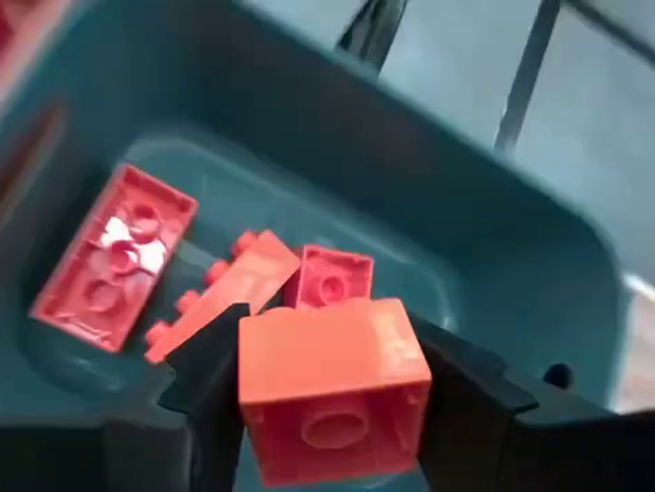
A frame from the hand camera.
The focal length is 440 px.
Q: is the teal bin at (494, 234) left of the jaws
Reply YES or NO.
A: NO
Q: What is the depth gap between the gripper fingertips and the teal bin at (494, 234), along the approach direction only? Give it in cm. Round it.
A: approximately 10 cm
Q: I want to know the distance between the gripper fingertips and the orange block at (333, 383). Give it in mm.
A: approximately 36 mm
